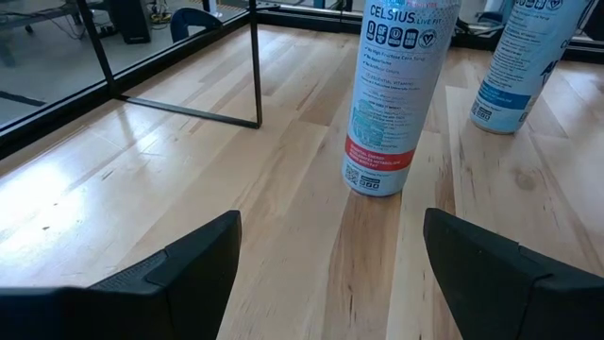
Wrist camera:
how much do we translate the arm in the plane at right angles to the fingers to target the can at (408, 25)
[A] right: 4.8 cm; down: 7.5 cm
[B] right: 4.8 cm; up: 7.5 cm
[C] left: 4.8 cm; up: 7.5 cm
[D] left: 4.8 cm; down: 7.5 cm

B

